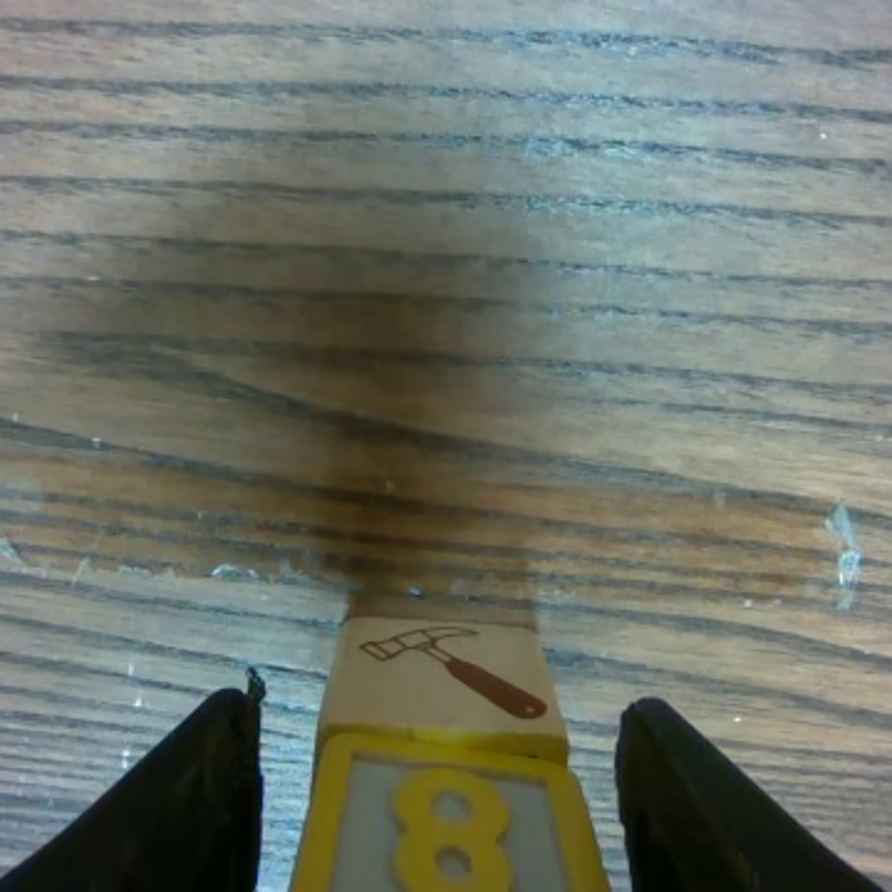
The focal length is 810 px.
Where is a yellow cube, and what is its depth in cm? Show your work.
Position in the image: (437, 818)
Endpoints: (310, 812), (585, 812)
Size in pixels = 585 − 310 = 275 px
Real size ≈ 2.8 cm
Distance from the camera = focal length × real size / size in pixels = 810 × 2.8 / 275 = 8.2 cm
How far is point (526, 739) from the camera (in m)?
0.090
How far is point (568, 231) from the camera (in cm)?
11.4
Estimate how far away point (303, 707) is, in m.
0.126
